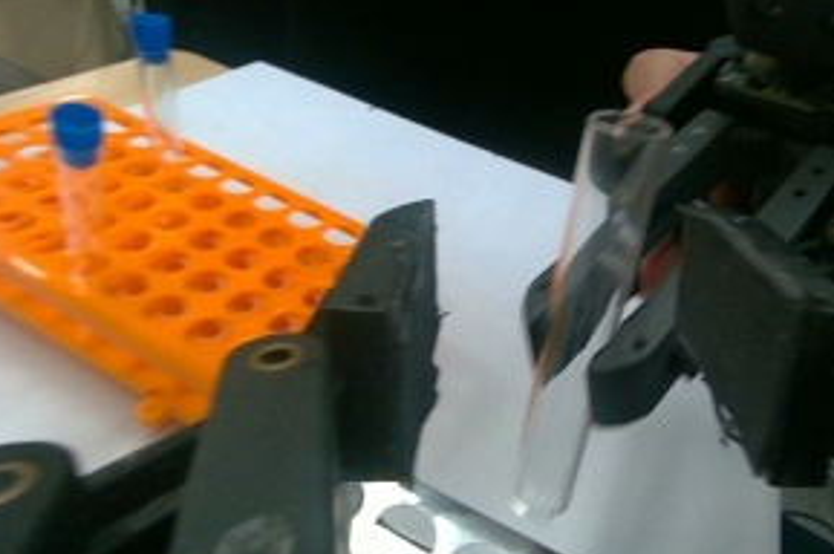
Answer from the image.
How long would the cap at (73, 116) be if I held it up to a ruler? 2.2 centimeters.
Tell me how far into the scene the cap at (73, 116) sits, measured from the camera. 21.2 centimeters.
What's the camera depth reading for the orange rack? 28.4 centimeters.
